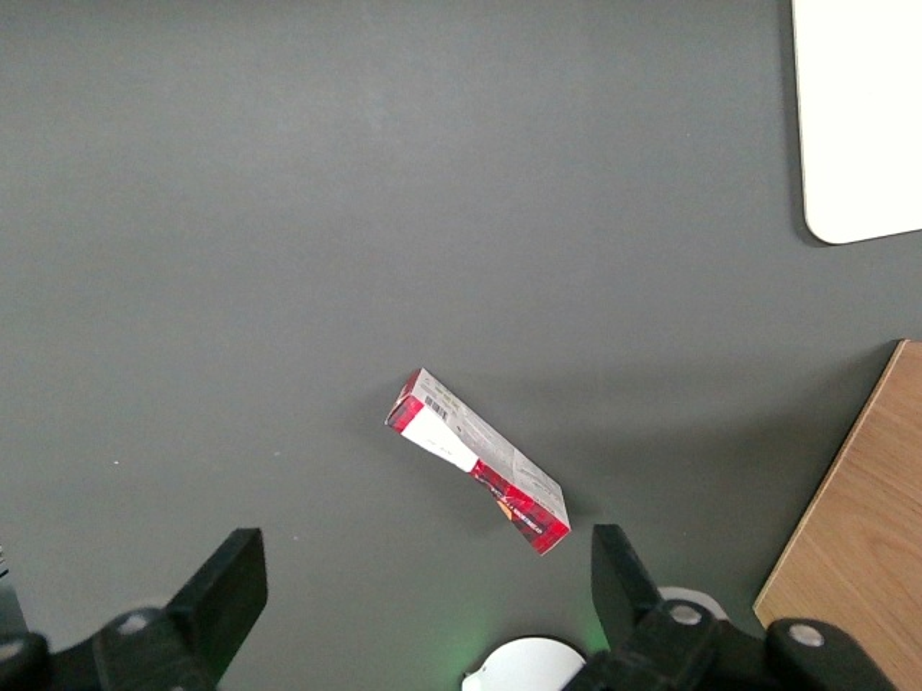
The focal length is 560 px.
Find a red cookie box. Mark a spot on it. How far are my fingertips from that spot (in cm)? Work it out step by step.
Where the fingertips would meet: pixel (423, 531), depth ≈ 16.3 cm
Red cookie box: pixel (477, 461), depth ≈ 53.2 cm
Ahead = object depth - fingertip depth = 53.2 - 16.3 = 36.9 cm
Right of the fingertips ≈ 2.4 cm
Down from the fingertips ≈ 5.1 cm
Straight-line distance = sqrt(ahead^2 + right^2 + down^2) = sqrt(36.9^2 + 2.4^2 + 5.1^2) = 37.3 cm
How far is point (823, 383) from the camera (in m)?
0.597
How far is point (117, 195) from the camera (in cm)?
58.8
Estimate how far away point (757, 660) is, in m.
0.097
